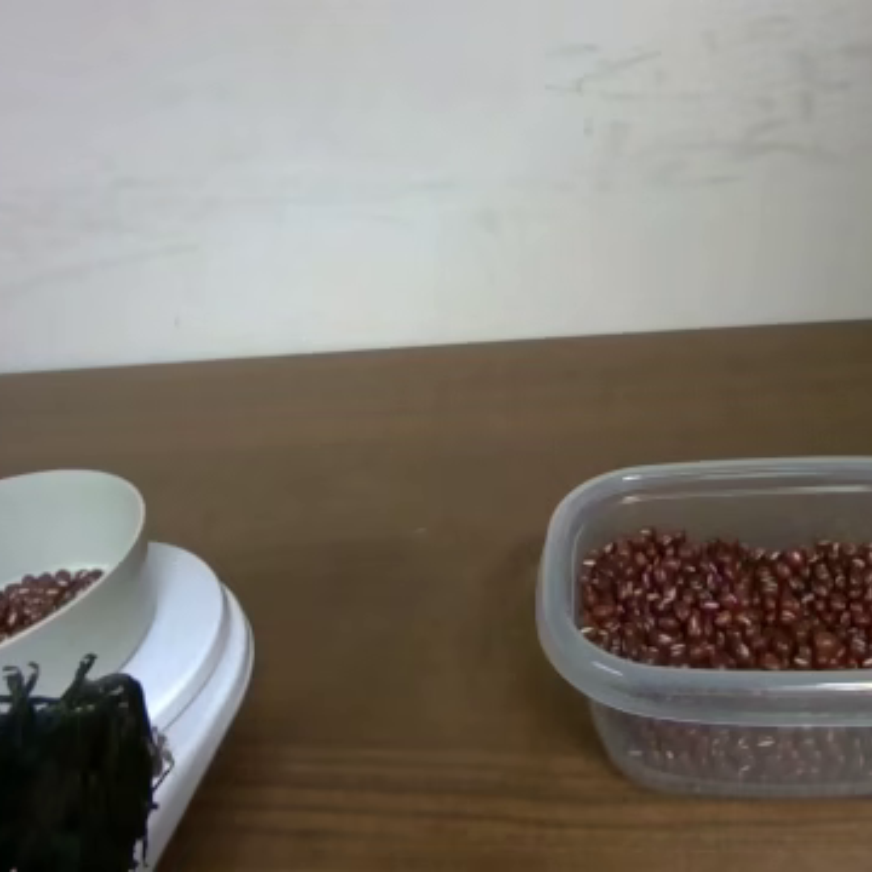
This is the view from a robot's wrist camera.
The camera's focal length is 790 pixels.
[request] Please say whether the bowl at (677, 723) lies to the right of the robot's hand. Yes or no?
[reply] Yes
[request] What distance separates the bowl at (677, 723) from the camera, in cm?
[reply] 22.0 cm
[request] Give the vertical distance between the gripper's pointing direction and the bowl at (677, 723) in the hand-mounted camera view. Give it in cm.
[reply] 9.4 cm down
